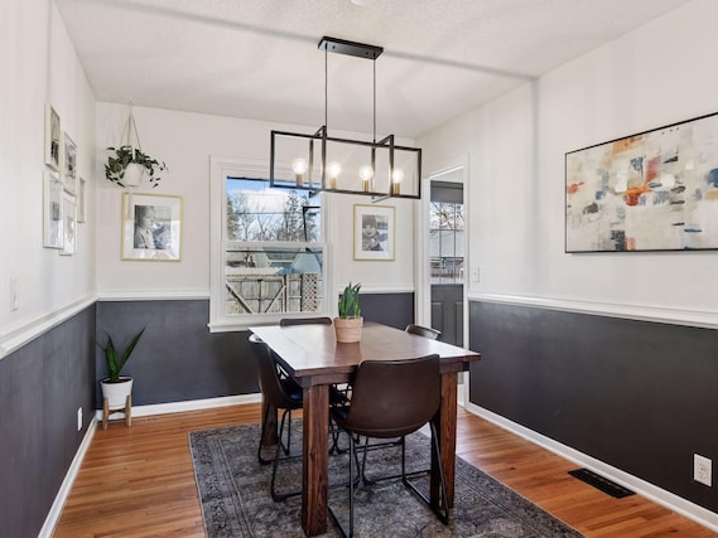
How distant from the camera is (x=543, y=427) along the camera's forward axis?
314 cm

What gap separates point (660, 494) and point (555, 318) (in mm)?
1111

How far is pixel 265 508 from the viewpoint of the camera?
2372 mm

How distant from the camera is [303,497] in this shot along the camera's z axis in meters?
2.16

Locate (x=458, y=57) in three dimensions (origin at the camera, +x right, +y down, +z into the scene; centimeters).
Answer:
(63, -133, 295)

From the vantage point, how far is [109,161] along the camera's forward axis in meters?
3.77

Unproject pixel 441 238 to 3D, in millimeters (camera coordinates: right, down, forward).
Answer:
(969, -357, 5534)

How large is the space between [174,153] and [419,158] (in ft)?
7.39

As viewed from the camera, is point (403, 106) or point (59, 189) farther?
point (403, 106)

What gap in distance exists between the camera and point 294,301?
4506 millimetres

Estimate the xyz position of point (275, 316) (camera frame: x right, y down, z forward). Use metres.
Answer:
(-0.77, 0.44, 4.41)

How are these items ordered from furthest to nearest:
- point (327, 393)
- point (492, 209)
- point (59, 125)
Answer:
point (492, 209) → point (59, 125) → point (327, 393)

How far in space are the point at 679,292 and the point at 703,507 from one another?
102 cm

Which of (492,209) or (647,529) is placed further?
(492,209)

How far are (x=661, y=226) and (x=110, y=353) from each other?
3777 millimetres

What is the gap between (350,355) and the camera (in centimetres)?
225

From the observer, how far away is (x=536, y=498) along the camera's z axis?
2.45 meters

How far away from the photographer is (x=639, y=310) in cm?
249

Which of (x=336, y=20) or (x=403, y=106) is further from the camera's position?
(x=403, y=106)

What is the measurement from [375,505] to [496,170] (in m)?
2.54

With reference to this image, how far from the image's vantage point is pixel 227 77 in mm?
3313

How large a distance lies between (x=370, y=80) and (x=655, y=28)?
5.69ft

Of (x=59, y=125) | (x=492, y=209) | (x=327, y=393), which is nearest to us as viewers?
(x=327, y=393)
